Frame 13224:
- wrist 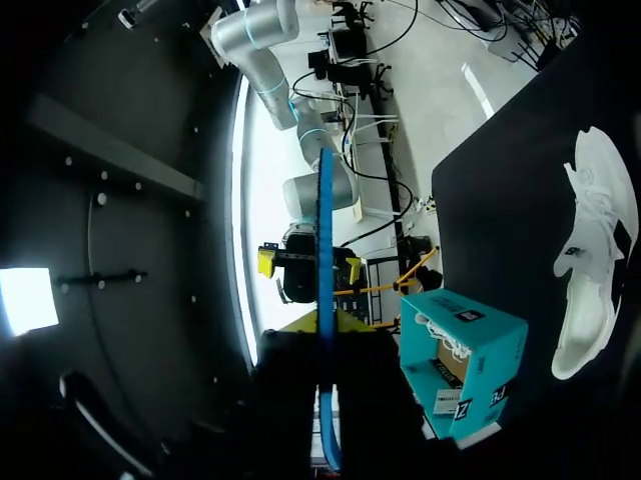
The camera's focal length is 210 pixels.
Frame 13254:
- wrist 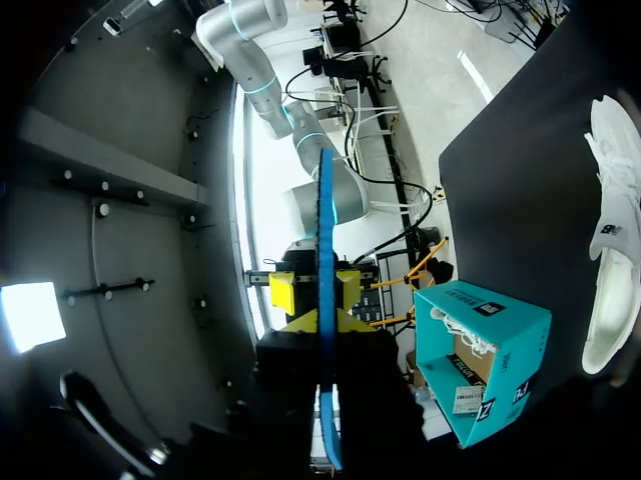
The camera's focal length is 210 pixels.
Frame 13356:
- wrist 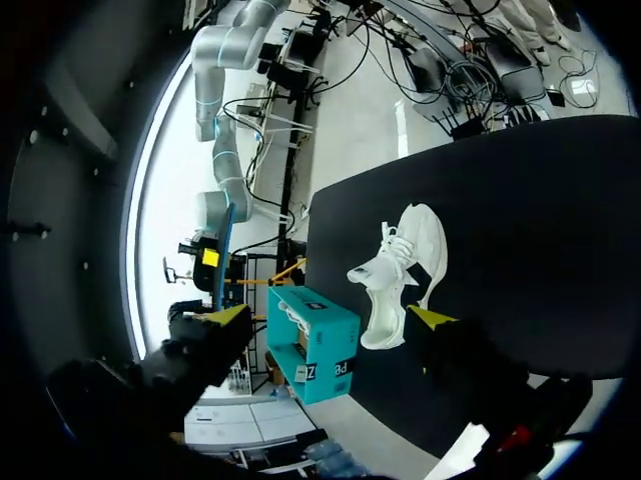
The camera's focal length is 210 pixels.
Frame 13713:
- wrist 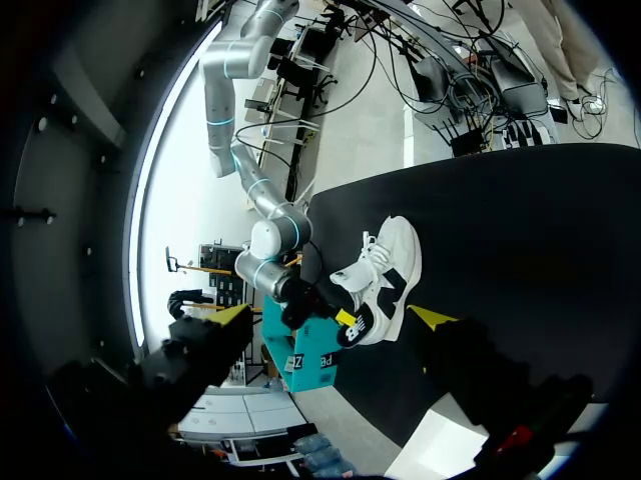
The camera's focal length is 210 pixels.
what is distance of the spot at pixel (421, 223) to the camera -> About 42 centimeters.
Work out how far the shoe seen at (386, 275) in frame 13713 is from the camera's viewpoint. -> About 40 centimeters.
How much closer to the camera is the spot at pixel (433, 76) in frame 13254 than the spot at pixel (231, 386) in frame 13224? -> 161 centimeters.
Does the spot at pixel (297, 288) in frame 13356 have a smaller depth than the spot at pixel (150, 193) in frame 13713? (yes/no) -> Yes.
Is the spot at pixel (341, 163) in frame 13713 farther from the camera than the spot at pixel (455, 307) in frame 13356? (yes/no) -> Yes.
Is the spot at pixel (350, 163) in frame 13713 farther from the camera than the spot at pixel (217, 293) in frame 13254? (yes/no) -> No.
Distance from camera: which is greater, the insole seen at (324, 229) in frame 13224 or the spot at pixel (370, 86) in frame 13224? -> The spot at pixel (370, 86) in frame 13224.
